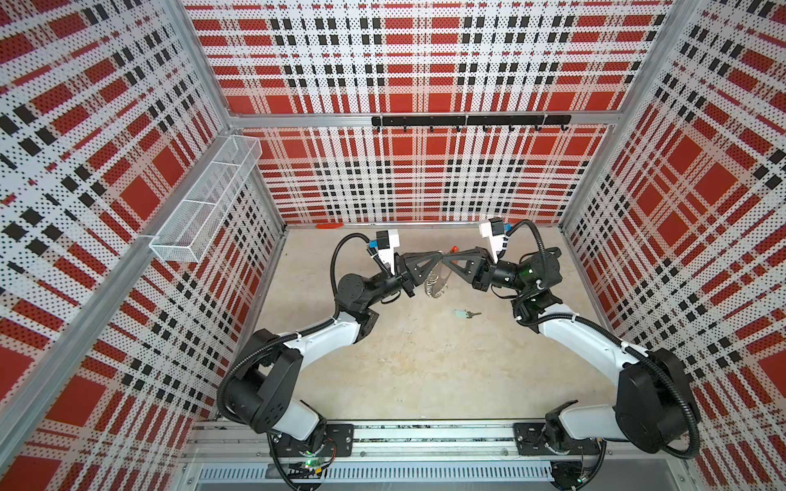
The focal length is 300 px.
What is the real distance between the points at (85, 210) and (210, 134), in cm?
43.0
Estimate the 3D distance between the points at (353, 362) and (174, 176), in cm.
67.3
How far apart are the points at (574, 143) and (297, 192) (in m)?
1.018
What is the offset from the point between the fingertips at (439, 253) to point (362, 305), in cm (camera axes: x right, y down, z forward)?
-16.6, 11.0, -2.2
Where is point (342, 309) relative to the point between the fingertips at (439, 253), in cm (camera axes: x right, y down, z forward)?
-21.0, 11.8, -1.9
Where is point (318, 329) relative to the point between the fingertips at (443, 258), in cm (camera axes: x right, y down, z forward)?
-23.9, 12.8, -10.5
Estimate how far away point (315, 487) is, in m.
0.690
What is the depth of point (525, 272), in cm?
59.5
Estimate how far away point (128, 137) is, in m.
0.614
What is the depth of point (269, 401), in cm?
43.6
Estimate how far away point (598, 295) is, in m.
1.076
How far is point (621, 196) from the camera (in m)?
0.954
